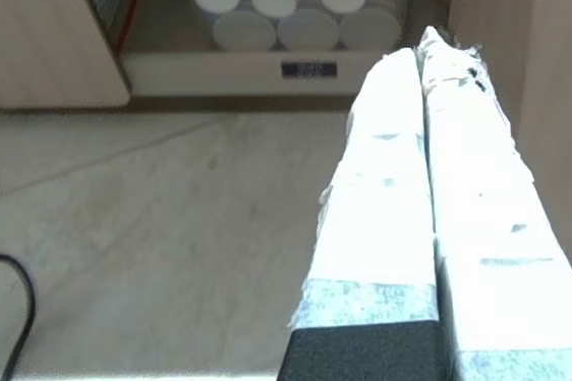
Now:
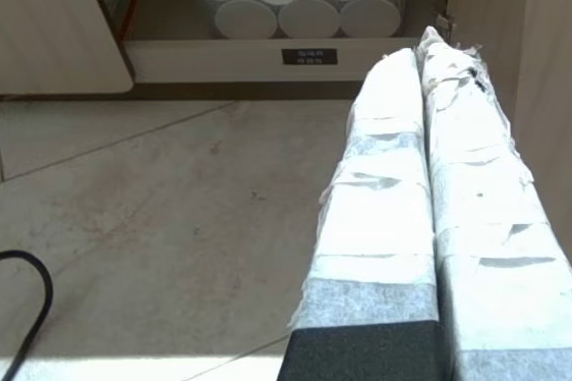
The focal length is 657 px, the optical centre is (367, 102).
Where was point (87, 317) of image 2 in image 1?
[82, 336]
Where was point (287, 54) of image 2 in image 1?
[286, 67]
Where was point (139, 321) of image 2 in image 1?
[136, 340]
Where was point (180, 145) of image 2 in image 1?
[178, 159]
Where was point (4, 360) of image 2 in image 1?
out of view
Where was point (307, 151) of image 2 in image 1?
[307, 165]
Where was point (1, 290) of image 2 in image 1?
out of view
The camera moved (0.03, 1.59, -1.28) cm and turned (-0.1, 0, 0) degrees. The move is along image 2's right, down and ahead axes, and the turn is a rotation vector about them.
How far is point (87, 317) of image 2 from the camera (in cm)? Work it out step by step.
In image 1: (82, 336)
Lens distortion: small
Without the rotation = (82, 336) rotated by (0.1, 0, 0) degrees = (82, 335)
Disparity in y = 335 − 317 = 18 px
Pixels from centre = 335 − 102 = 233 px
Depth = (focal length × move down − pixels from centre × move ahead) / disparity = (657 × 1.59 − 233 × (-1.28)) / 18 = (1044.63 − (-298.24)) / 18 = 1342.87 / 18 = 74.6 cm
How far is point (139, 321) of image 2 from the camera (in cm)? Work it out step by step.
In image 1: (136, 340)
Lens distortion: small
Without the rotation = (136, 340) rotated by (0.1, 0, 0) degrees = (136, 339)
Disparity in y = 339 − 321 = 18 px
Pixels from centre = 339 − 102 = 237 px
Depth = (focal length × move down − pixels from centre × move ahead) / disparity = (657 × 1.59 − 237 × (-1.28)) / 18 = (1044.63 − (-303.36)) / 18 = 1347.99 / 18 = 74.9 cm
